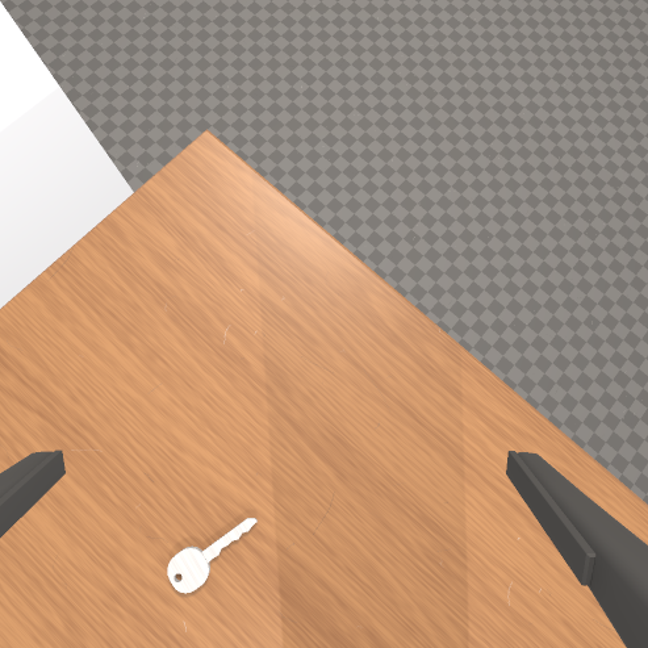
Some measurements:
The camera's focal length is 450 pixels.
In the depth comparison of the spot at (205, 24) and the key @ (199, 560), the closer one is the key @ (199, 560).
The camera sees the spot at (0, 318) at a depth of 9.7 inches.
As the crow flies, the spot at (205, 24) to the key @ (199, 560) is 51.5 inches.
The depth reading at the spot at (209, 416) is 9.5 inches.
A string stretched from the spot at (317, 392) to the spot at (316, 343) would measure 1.1 inches.
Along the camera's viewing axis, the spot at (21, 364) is 9.5 inches out.
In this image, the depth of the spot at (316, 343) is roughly 10.0 inches.
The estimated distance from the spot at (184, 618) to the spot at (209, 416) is 3.8 inches.
